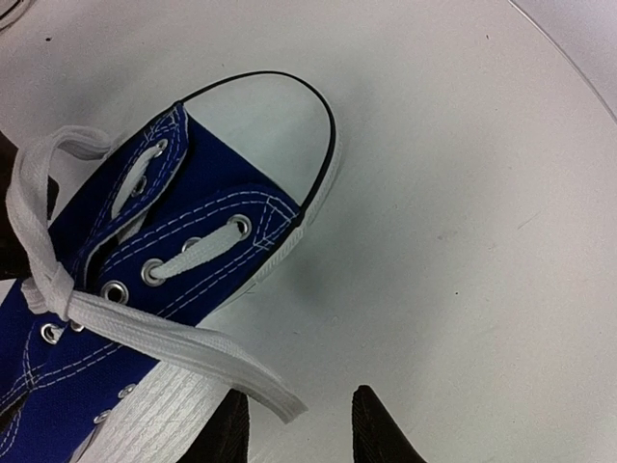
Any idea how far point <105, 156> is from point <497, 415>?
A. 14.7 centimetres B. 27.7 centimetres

B

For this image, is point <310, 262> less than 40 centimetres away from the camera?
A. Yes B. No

A

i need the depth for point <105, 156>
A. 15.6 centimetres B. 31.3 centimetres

A

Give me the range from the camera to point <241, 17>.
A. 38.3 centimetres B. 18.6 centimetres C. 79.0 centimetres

B

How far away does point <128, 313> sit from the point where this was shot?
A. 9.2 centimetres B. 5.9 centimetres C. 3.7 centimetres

A

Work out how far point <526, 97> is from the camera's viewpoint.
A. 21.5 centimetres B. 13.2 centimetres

A

